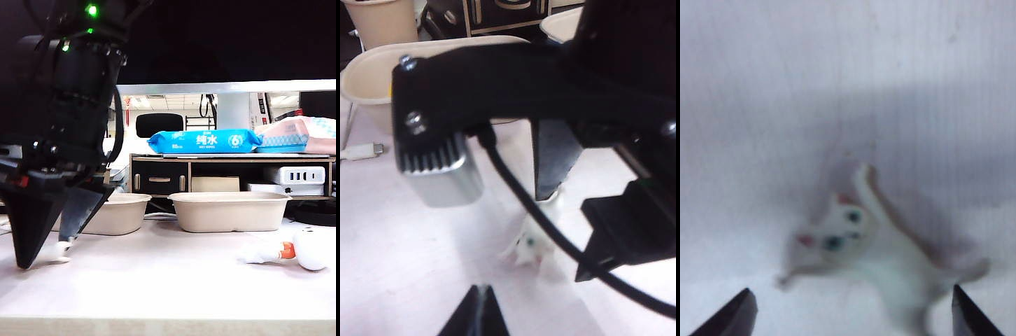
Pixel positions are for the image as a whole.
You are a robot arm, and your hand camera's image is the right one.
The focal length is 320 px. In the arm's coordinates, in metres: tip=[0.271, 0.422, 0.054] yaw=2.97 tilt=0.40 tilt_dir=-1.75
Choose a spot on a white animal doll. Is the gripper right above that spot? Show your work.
White animal doll: at (881, 258)
Where the gripper would land: (860, 263)
Offset right in the picture ≈ 0.007 m
Offset up in the picture ≈ 0.002 m
Picture right, in the arm's axes = (cos(yaw), sin(yaw)) = (cos(2.97), sin(2.97)) = (-0.985, 0.171)
Picture up, in the arm's axes = (-sin(yaw), cos(yaw)) = (-0.171, -0.985)
Move = offset right · picture right + offset up · picture up = 0.007 · (-0.985, 0.171) + 0.002 · (-0.171, -0.985) = (-0.007, -0.001) m
Goal = tip + move = (0.271, 0.422) + (-0.007, -0.001) = (0.264, 0.421) m
Length of the move = √((-0.007)² + (-0.001)²) = 0.007 m
Lined up (within 0.02 m)? 0.007 < 0.02, so yes
